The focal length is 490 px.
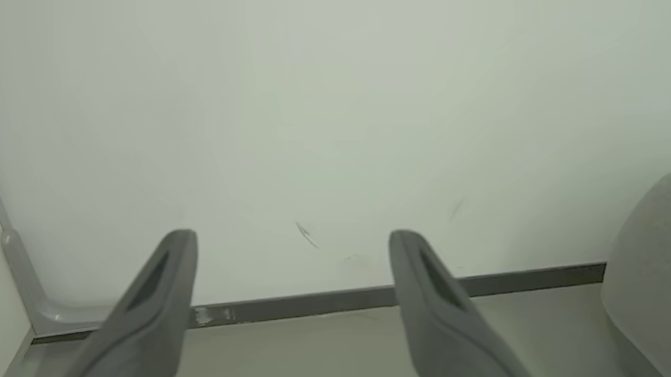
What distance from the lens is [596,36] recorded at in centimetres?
80.3

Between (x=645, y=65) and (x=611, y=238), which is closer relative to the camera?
(x=645, y=65)

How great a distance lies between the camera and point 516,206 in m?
0.92

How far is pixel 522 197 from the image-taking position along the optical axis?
0.91 metres

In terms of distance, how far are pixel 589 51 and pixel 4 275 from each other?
1.04 m

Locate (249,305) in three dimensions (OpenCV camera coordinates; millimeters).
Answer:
(-168, 232, 930)

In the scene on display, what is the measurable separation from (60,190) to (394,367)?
2.139ft

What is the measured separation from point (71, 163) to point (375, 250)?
56.1cm

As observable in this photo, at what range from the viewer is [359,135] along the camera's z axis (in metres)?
0.82

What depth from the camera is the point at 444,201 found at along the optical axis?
2.934 feet

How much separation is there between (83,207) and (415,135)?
0.59m

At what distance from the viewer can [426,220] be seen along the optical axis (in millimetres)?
904

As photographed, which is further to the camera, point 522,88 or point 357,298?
point 357,298

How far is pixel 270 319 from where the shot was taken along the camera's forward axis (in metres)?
0.94

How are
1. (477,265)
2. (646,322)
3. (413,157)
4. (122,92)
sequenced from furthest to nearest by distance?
(477,265) → (413,157) → (122,92) → (646,322)

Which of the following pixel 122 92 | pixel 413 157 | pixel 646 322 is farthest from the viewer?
pixel 413 157

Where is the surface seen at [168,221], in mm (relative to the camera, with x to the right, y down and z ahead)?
(-296, 59, 841)

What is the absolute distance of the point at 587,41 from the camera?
0.81 m

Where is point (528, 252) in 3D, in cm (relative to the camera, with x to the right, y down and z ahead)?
(37.7, 12.6, 96.3)

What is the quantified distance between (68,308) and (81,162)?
0.29 metres

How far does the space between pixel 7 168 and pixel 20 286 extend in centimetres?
20.9

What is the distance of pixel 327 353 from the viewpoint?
85.9 cm
